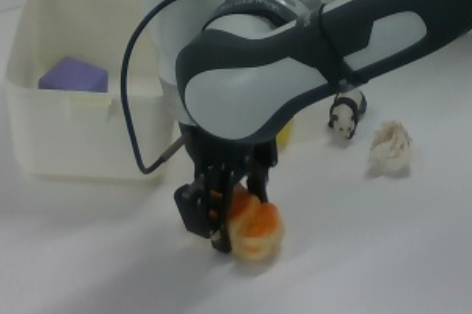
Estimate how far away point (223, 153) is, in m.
0.914
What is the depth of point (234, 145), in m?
0.914
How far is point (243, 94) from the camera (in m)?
0.721
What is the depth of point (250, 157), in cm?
96.8
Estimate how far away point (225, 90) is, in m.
0.724
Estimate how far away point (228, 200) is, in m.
0.957
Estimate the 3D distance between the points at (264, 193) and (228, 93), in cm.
33.0
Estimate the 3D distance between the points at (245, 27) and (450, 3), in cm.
17.2
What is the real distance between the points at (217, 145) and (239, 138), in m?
0.162
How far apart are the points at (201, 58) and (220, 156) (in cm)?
20.9
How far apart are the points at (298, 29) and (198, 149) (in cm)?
26.6
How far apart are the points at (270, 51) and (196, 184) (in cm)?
27.5
